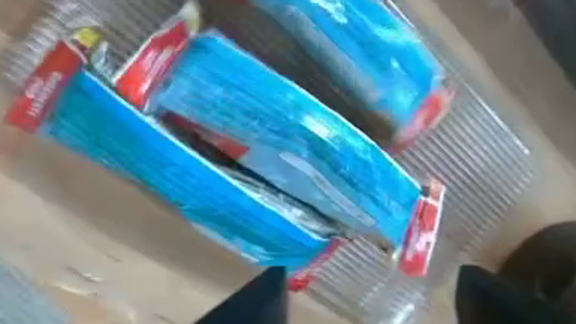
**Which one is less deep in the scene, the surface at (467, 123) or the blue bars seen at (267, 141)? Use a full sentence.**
Of the surface at (467, 123) and the blue bars seen at (267, 141), the camera is closer to the blue bars seen at (267, 141).

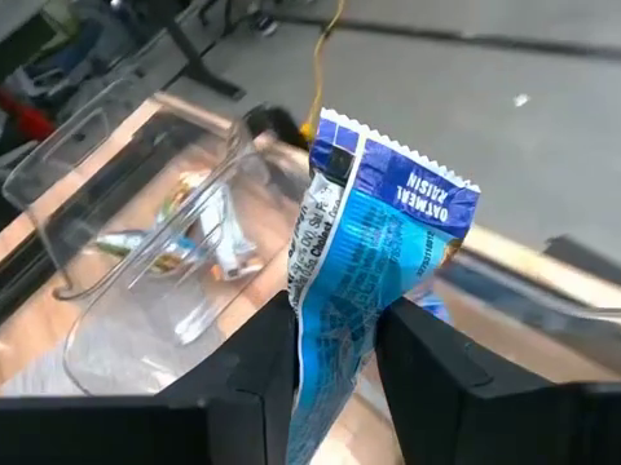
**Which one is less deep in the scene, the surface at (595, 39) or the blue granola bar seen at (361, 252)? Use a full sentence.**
Of the surface at (595, 39) and the blue granola bar seen at (361, 252), the camera is closer to the blue granola bar seen at (361, 252).

